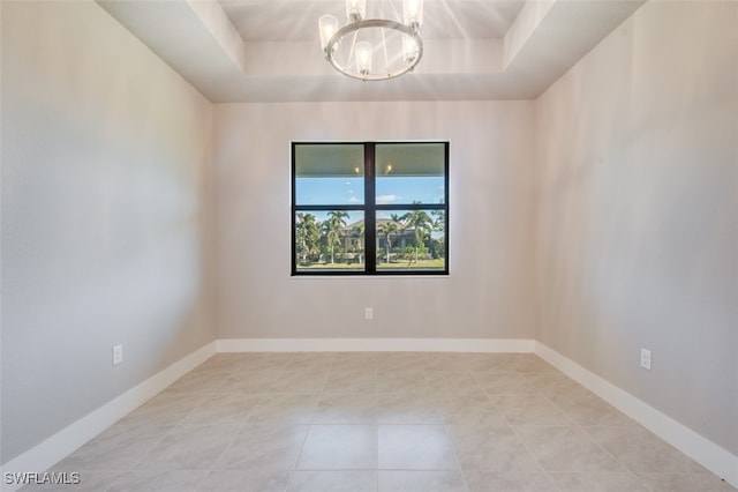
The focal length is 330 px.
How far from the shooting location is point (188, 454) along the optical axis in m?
1.78

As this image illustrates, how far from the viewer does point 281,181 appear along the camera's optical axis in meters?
3.43

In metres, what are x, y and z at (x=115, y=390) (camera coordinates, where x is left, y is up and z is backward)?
(1.65, -0.94, -2.13)

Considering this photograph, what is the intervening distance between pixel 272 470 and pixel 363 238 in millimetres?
2321

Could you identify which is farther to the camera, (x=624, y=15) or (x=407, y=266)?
(x=407, y=266)

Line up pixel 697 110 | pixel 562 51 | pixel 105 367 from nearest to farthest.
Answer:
pixel 697 110
pixel 105 367
pixel 562 51

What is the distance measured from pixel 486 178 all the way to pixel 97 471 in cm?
362

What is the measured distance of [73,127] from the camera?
185cm

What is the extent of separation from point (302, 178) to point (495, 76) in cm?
210

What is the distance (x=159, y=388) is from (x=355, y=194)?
246 centimetres

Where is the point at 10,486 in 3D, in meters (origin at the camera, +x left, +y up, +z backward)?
(1.64, -1.10, -1.50)

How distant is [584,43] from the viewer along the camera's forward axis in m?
2.42

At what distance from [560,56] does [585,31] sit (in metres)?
0.30

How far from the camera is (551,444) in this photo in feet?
6.11

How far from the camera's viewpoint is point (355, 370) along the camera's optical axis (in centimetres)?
294

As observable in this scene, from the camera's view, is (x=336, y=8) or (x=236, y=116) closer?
(x=336, y=8)

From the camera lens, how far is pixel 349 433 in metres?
1.96

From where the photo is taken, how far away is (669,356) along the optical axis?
1891 mm

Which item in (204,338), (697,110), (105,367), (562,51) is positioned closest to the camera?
(697,110)

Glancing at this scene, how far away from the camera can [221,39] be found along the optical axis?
2.45 m

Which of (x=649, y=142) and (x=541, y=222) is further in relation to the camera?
(x=541, y=222)

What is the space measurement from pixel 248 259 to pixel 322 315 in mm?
982

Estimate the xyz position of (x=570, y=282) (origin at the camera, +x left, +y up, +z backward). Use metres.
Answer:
(-1.74, -0.31, -2.83)
